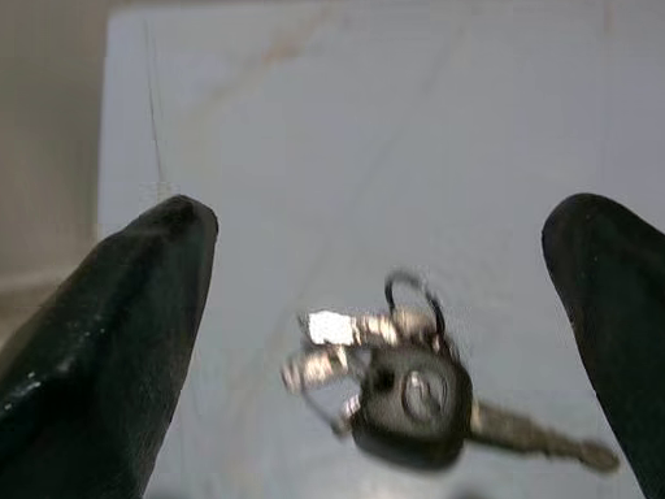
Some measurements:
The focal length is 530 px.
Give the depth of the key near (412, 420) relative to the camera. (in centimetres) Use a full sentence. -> The camera sees the key near (412, 420) at a depth of 15.2 centimetres.
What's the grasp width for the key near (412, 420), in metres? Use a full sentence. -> The key near (412, 420) measures 0.033 metres across.
